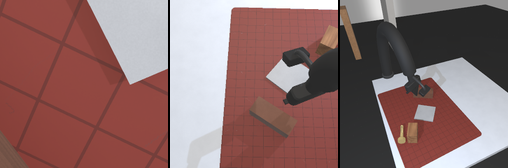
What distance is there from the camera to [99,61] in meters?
0.153

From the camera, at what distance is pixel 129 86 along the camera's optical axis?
0.154m

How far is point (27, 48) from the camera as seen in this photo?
15.6 centimetres

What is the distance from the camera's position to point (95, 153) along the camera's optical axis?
0.554 feet

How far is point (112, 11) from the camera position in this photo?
138 millimetres

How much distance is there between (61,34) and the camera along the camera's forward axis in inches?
5.96

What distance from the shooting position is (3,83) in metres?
0.164

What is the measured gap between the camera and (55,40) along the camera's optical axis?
0.501 feet

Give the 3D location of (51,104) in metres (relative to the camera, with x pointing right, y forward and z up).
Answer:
(-0.014, 0.164, -0.009)

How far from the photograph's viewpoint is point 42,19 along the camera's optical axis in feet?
0.493
